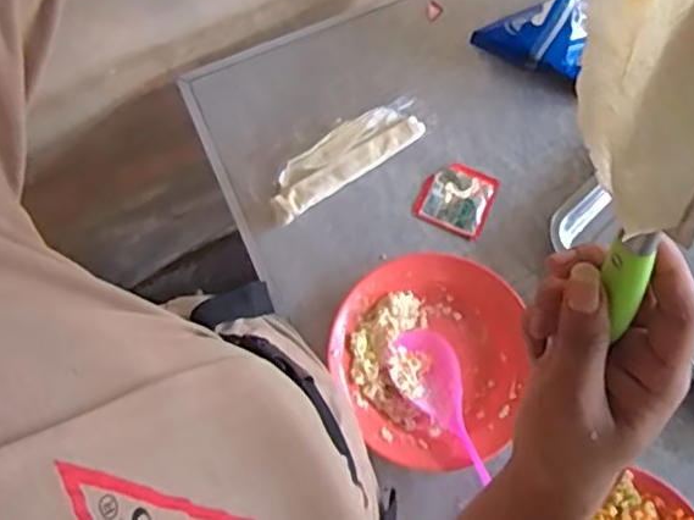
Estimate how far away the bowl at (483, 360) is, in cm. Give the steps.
Endpoints: (431, 252), (431, 472)
Physical size ≈ 22.6 cm
Apparent size = 472 - 252 = 220 px
Focal length ≈ 710 px
Distance from the camera = focal length × physical size / apparent size = 710 × 22.6 / 220 = 72.9 cm
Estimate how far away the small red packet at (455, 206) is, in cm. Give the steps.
Endpoints: (422, 185), (489, 213)
Physical size ≈ 8.3 cm
Apparent size = √((489 - 422)² + (213 - 185)²) = 73 px
Distance from the camera = focal length × physical size / apparent size = 710 × 8.3 / 73 = 80.7 cm
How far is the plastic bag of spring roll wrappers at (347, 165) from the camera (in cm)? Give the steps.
Endpoints: (269, 206), (412, 114)
Physical size ≈ 19.3 cm
Apparent size = √((412 - 269)² + (206 - 114)²) = 170 px
Distance from the camera = focal length × physical size / apparent size = 710 × 19.3 / 170 = 80.6 cm
